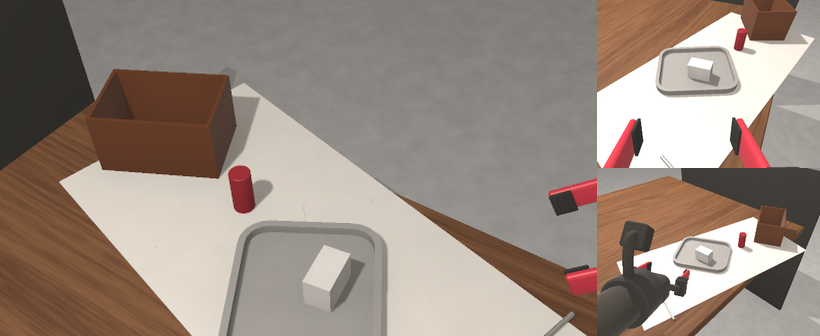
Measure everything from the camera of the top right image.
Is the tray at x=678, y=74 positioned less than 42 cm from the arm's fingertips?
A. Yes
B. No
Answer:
A.
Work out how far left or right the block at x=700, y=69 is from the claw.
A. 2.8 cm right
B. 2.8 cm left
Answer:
A.
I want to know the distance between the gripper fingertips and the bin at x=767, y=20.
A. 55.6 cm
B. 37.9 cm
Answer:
B.
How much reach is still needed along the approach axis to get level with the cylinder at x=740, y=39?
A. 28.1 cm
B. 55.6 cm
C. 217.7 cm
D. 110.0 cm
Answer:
A.
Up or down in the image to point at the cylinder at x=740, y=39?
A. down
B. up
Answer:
B.
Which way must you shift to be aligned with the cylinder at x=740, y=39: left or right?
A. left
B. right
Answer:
B.
